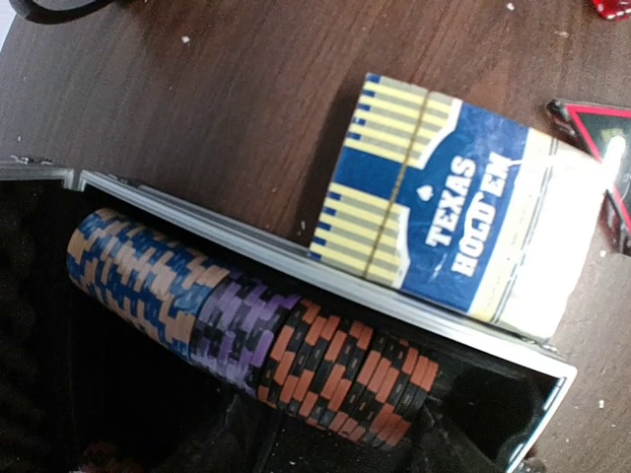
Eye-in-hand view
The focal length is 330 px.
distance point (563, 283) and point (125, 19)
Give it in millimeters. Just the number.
254
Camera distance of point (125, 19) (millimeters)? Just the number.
143
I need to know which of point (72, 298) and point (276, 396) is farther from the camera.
point (72, 298)
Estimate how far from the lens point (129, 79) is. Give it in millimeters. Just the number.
145
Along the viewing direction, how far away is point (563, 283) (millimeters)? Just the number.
90
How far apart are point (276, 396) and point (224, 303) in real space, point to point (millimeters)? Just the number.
32
